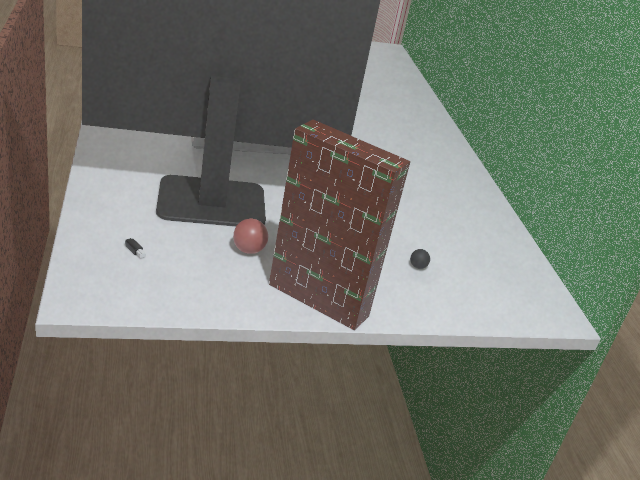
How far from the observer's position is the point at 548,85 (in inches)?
65.17

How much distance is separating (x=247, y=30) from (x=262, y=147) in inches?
17.39

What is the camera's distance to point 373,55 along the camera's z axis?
2.516 meters

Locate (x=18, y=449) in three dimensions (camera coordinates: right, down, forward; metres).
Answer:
(-0.806, 0.560, 2.028)

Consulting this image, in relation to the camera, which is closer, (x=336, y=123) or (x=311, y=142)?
(x=311, y=142)

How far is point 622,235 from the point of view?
1.369 meters

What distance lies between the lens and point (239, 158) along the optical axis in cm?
176.1

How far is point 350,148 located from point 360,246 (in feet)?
0.532

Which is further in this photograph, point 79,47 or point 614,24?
point 79,47

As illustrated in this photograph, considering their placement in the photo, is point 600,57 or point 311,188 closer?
point 311,188

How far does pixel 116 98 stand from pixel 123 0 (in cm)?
18.7

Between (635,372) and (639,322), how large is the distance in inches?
13.26

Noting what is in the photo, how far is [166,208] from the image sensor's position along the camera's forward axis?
59.59 inches

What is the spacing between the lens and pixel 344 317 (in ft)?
4.305

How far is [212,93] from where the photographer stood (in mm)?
1412

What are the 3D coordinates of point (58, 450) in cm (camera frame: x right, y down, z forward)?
(-70.6, 56.8, 204.7)

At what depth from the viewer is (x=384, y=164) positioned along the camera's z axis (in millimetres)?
1156

